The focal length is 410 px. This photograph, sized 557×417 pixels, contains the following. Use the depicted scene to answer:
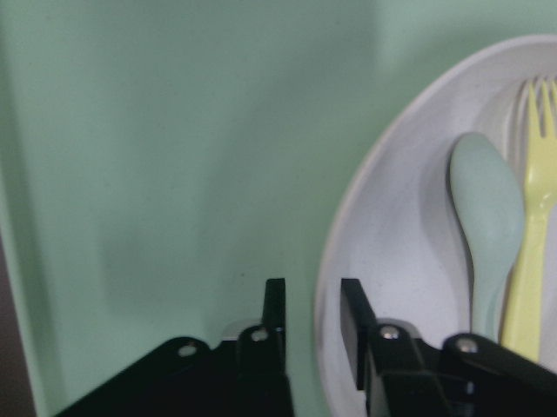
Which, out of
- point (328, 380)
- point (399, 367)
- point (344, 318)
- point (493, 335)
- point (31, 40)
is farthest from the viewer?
point (493, 335)

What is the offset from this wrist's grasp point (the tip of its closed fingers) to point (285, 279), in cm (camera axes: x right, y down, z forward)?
(-1.2, -1.0, 0.2)

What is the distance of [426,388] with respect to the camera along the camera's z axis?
8.2 cm

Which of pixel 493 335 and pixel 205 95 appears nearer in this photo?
pixel 205 95

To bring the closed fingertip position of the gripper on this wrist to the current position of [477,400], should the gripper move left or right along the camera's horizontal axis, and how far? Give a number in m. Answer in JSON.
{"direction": "right", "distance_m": 0.036}

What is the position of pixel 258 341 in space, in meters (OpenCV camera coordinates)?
(-0.007, 0.036, 0.110)

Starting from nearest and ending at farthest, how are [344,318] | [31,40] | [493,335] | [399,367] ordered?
[399,367]
[31,40]
[344,318]
[493,335]

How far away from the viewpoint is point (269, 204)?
6.03 inches

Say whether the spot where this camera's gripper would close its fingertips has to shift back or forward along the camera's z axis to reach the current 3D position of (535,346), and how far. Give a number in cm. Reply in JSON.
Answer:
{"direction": "forward", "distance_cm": 5.0}

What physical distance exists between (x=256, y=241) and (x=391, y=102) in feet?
0.256

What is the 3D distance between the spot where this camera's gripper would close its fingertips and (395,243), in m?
0.044

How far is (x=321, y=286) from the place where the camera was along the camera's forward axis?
156 mm

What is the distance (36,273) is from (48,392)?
43 millimetres

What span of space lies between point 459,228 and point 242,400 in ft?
0.453

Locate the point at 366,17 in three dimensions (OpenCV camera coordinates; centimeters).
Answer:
(3.1, -7.2, 15.3)

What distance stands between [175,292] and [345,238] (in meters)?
0.067

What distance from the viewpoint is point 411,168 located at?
16.8 centimetres

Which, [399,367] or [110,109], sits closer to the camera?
[399,367]

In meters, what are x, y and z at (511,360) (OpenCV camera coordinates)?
(0.056, 0.038, 0.100)

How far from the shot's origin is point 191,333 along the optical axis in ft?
0.500

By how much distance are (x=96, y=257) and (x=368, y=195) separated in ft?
0.335

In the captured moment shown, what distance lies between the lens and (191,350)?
107 mm

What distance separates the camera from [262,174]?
0.150m

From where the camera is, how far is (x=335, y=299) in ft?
0.522

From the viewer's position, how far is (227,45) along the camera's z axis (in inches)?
5.41

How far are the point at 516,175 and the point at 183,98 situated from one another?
14.2 cm
